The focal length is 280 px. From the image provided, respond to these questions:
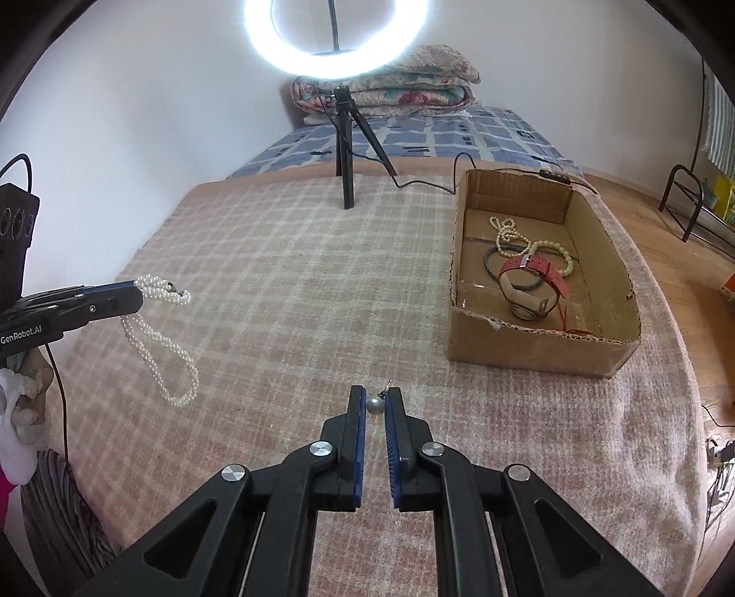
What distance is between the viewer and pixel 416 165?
493 mm

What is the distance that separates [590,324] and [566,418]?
4.05 inches

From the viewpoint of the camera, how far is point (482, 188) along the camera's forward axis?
33.8cm

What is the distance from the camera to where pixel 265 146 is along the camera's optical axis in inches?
34.52

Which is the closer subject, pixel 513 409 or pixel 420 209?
pixel 513 409

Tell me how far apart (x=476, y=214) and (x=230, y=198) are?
0.498 meters

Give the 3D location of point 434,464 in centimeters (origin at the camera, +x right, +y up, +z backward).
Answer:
(1.9, -4.2, -7.4)

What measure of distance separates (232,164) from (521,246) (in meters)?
0.875

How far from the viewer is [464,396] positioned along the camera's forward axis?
208 mm

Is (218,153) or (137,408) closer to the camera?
(137,408)

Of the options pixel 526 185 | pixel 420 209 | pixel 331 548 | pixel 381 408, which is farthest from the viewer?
pixel 420 209

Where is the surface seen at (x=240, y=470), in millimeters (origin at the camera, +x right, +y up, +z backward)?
(-36, -43, -66)

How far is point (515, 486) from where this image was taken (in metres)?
0.060

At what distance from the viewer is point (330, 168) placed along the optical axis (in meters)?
0.534

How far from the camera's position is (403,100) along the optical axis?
2.834 ft

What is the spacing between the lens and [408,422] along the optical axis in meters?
0.096

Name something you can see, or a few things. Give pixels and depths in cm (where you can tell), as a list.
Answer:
- dark bangle (491, 264)
- red-strapped watch (533, 280)
- ring light (321, 36)
- pink-and-cream plaid blanket (285, 275): 32.8 cm
- black tripod (345, 152): 38.7 cm
- small pearl earring (375, 404): 11.9 cm

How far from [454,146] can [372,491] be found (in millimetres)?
748
